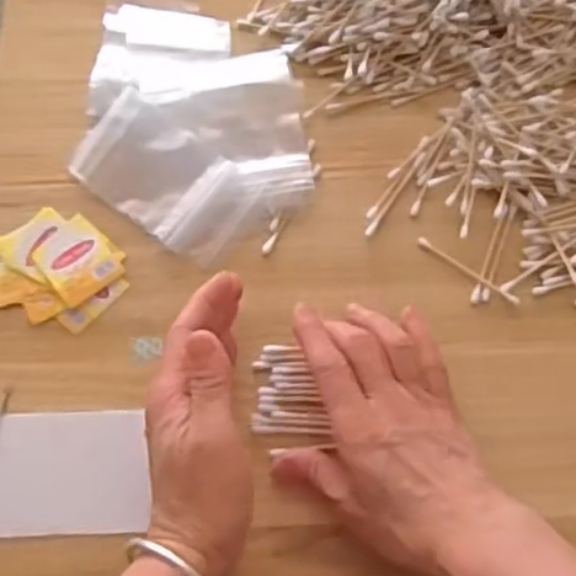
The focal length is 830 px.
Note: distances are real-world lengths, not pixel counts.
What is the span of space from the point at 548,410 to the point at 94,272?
10.93 inches

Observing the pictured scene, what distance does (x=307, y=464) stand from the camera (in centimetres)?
45.8

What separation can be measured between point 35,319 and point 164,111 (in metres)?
0.149

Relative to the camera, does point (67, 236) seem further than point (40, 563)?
Yes

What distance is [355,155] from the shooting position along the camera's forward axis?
1.741 feet

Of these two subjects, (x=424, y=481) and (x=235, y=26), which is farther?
(x=235, y=26)

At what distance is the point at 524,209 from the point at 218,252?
19.2cm

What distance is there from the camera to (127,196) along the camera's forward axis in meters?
0.518

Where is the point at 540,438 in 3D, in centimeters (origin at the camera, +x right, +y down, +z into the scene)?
(14.5, 8.4, 48.9)

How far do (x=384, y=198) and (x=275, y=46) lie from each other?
0.139 metres

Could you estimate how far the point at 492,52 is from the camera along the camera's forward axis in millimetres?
546

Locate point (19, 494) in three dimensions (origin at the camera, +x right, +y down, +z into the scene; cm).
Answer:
(-14.3, 10.7, 47.2)

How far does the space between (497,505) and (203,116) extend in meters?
0.286

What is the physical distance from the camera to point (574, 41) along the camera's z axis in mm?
541

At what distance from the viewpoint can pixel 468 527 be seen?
39.5 cm

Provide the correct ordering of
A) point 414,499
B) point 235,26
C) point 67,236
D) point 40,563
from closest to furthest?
point 414,499
point 40,563
point 67,236
point 235,26

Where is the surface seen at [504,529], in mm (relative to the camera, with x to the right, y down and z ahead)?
(98, 107, 392)

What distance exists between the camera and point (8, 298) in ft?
1.636

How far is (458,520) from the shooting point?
0.400 m

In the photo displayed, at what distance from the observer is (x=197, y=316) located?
0.434m

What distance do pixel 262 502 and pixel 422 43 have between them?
0.978 ft

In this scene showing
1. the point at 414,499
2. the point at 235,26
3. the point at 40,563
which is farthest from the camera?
the point at 235,26

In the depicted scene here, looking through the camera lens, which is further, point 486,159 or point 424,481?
point 486,159
